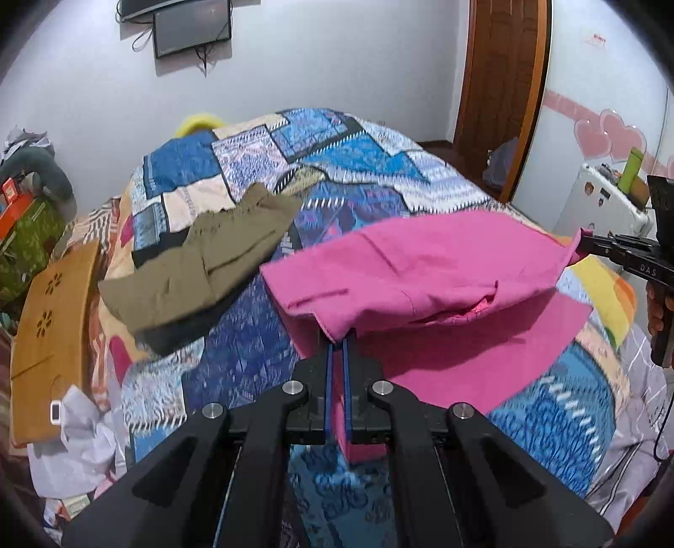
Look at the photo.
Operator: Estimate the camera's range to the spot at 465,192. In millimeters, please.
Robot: Approx. 501mm
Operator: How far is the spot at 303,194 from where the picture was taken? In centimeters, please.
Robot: Approx. 42.8cm
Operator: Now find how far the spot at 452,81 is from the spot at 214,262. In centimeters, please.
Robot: Approx. 252.9cm
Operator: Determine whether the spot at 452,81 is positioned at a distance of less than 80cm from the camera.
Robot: No
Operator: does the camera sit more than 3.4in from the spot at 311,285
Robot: Yes
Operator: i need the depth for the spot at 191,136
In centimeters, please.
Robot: Approx. 62.4cm
